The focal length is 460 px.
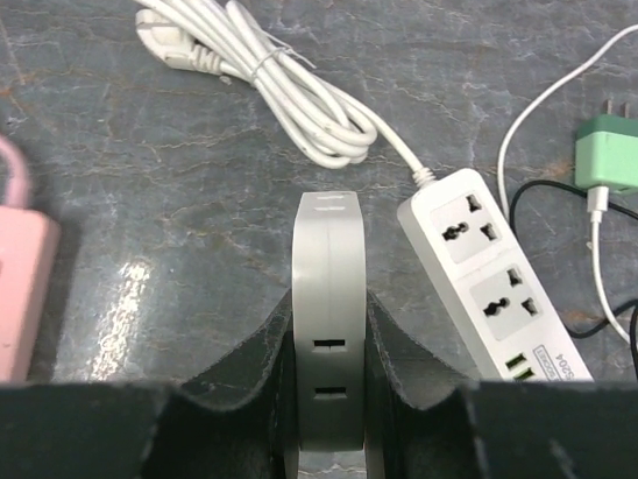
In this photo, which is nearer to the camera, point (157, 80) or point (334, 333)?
point (334, 333)

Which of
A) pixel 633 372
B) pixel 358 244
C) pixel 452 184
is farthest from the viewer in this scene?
pixel 633 372

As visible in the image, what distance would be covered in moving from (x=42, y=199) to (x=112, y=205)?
41mm

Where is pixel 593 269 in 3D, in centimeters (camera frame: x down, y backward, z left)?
(2.0, -28.7, -17.8)

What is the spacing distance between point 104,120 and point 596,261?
12.79 inches

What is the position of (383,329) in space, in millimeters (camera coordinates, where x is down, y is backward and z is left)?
(21, -106, -15)

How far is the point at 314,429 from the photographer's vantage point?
11.1 cm

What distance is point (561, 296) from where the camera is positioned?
291mm

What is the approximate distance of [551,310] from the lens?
258mm

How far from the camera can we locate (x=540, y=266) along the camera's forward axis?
293mm

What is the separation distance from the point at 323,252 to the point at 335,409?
39 millimetres

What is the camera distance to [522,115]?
12.01 inches

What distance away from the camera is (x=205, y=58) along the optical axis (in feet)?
0.902

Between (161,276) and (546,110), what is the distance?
27.9 cm

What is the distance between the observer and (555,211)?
299mm

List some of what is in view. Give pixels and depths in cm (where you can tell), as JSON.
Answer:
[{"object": "grey-white adapter", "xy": [331, 273], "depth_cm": 10.1}, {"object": "white power strip", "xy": [491, 273], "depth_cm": 25.9}, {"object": "coiled white cable", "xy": [259, 68]}, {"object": "green charger", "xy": [614, 155], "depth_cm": 28.1}]

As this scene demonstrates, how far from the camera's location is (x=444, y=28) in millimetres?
312
